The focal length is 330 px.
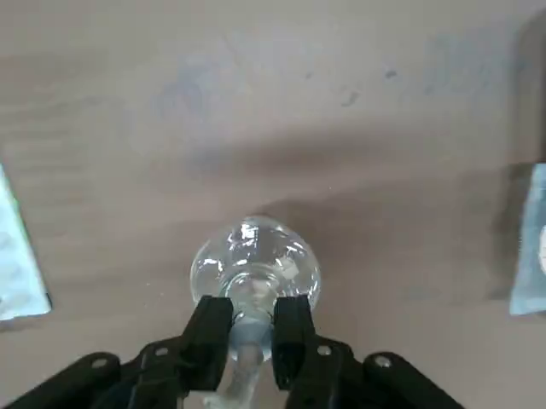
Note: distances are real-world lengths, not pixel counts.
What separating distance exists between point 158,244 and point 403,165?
0.717ft

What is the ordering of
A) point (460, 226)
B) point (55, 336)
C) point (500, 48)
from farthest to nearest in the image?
1. point (55, 336)
2. point (460, 226)
3. point (500, 48)

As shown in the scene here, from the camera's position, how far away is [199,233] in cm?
28.7

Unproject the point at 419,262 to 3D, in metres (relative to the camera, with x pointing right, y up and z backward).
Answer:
(0.127, -0.048, -0.291)

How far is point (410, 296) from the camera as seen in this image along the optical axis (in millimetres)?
301

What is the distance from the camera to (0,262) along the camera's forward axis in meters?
0.292

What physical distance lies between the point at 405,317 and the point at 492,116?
0.617 feet

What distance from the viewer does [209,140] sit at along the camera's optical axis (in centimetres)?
26.5

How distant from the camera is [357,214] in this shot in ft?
0.918

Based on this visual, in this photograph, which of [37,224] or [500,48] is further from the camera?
[37,224]

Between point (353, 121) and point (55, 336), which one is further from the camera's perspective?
point (55, 336)

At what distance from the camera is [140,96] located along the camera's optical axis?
0.256 m

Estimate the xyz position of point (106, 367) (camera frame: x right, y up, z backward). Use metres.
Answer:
(-0.047, -0.044, -0.090)

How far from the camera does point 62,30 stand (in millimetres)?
244

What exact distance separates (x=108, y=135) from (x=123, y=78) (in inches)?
1.83

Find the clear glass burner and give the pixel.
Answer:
(253, 266)

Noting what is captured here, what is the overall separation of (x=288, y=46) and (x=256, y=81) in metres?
0.035

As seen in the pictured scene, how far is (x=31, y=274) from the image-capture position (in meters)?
0.297
